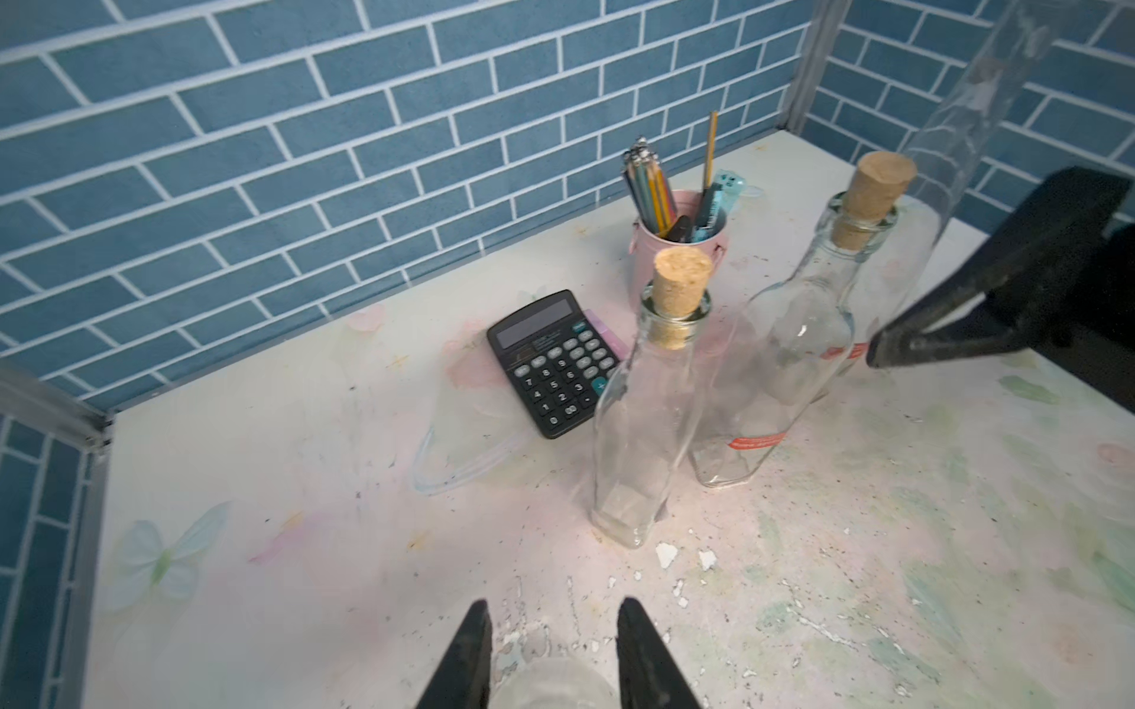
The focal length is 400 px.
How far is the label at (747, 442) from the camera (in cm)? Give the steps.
Actual size ≈ 4.4 cm
Opposite edges: (728, 445), (783, 439)
Size in the image = √((783 − 728)² + (445 − 439)²) = 55 px
Depth = focal length × actual size ÷ size in the image = 400 × 4.4 ÷ 55 = 32.0 cm
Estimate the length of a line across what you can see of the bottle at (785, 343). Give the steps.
Actual size ≈ 23.6 cm
Opposite edges: (692, 462), (893, 206)
Size in the image = √((893 − 692)² + (462 − 206)²) = 325 px
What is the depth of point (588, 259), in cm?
57.5
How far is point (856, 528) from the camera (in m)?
0.356
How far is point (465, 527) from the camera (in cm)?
38.1
